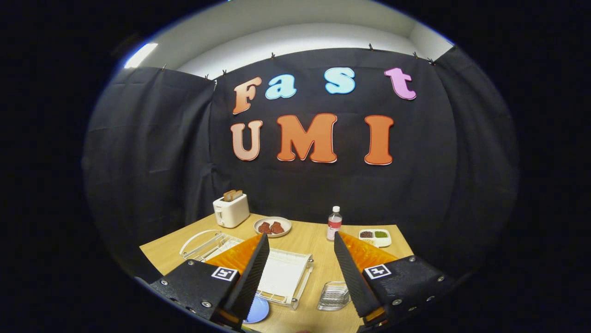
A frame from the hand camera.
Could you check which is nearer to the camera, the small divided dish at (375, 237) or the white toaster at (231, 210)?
the small divided dish
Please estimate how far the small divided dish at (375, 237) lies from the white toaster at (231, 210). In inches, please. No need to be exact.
approx. 27 inches
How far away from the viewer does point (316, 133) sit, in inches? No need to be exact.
approx. 30 inches
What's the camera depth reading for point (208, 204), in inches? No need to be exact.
approx. 41 inches
